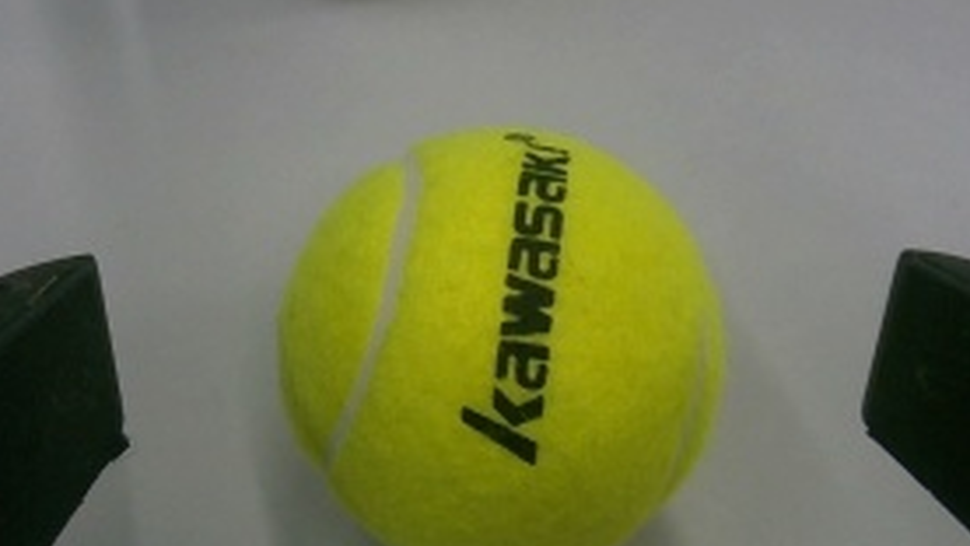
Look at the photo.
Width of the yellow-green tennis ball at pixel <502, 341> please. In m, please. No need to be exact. About 0.06 m.
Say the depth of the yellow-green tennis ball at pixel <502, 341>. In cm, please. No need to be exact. About 9 cm.
